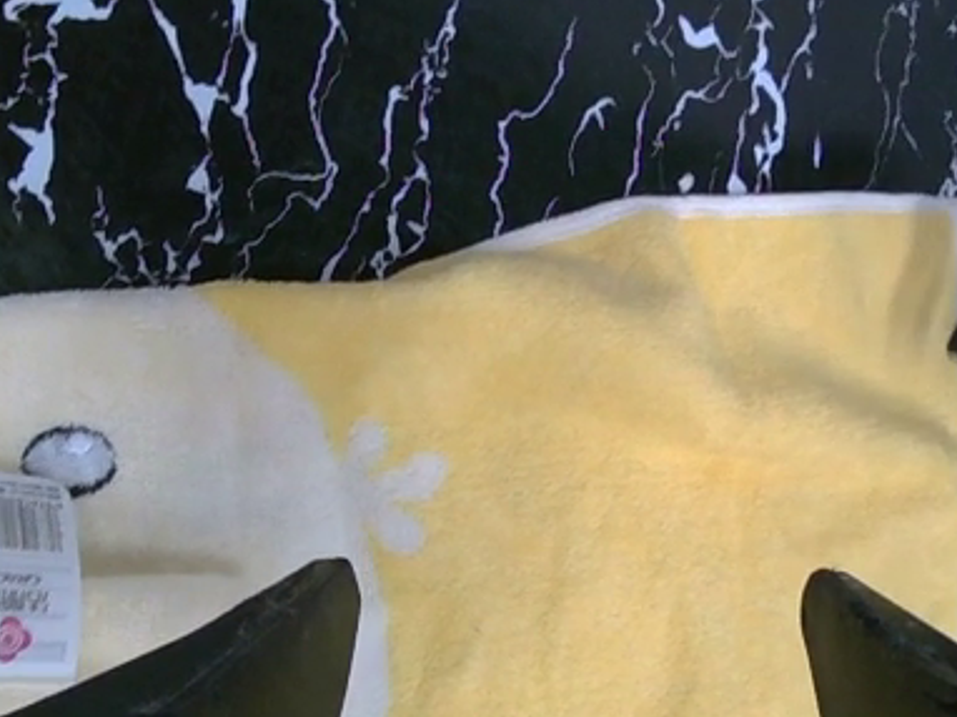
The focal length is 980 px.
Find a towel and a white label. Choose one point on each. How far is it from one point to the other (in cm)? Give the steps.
Towel: pixel (584, 439), depth ≈ 31.0 cm
White label: pixel (6, 625), depth ≈ 20.8 cm
Difference across the image ≈ 13.1 cm
Depth difference = 31.0 - 20.8 = 10.2 cm
Total distance = √(difference across the image² + depth difference²) = √(13.1² + 10.2²) = 16.6 cm
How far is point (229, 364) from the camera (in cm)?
24.2
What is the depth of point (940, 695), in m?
0.09
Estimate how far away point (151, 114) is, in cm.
24.0
